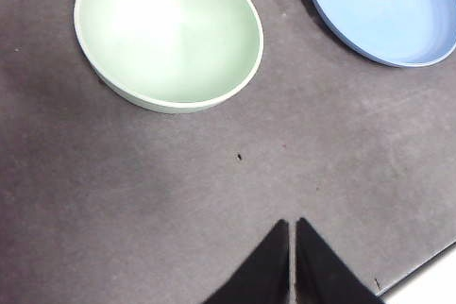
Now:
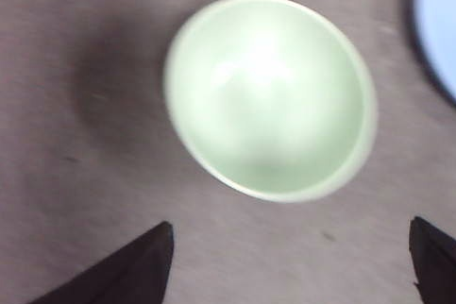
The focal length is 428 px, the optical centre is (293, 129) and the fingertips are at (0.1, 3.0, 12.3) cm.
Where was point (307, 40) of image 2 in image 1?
out of view
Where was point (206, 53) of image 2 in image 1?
out of view
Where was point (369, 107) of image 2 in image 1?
[263, 38]
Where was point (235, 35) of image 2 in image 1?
out of view
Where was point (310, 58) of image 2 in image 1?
[209, 4]
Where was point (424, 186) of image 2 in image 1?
[324, 113]
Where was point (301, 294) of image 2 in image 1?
[217, 203]
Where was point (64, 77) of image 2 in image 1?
out of view
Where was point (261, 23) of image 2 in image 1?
out of view
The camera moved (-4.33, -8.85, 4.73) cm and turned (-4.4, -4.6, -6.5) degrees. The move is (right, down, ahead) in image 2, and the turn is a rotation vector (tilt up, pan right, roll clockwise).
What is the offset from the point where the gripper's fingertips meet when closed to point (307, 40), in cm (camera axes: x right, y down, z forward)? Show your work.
In image 1: out of view, so can't triangulate
Estimated depth ~ 31.4 cm
Right of the camera = (x - centre x) * depth / focal length = (307 - 293) * 31.4 / 428 = 1.0 cm
Down from the camera = (y - centre y) * depth / focal length = (40 - 129) * 31.4 / 428 = -6.5 cm
From the fingertips = (right, down, depth) - fingertips = (1.0, -6.5, 31.4) - (0.1, 3.0, 12.3) = (0.9, -9.5, 19.1) cm
Is that point where the fingertips would close? no
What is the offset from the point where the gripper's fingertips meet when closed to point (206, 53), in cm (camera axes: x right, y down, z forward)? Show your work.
In image 1: out of view, so can't triangulate
Estimated depth ~ 29.0 cm
Right of the camera = (x - centre x) * depth / focal length = (206 - 293) * 29.0 / 428 = -5.9 cm
Down from the camera = (y - centre y) * depth / focal length = (53 - 129) * 29.0 / 428 = -5.1 cm
From the fingertips = (right, down, depth) - fingertips = (-5.9, -5.1, 29.0) - (0.1, 3.0, 12.3) = (-6.0, -8.1, 16.7) cm
Is that point where the fingertips would close? no
